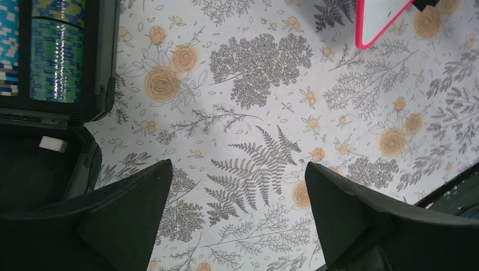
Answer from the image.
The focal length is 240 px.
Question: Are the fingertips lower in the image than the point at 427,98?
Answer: Yes.

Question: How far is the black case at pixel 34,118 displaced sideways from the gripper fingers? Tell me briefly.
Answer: Maybe 18.8 cm to the left.

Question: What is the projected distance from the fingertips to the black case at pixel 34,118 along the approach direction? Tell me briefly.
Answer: Close to 7.4 cm.

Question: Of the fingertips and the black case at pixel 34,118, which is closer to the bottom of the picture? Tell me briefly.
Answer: The fingertips are closer to the bottom edge than the black case at pixel 34,118.

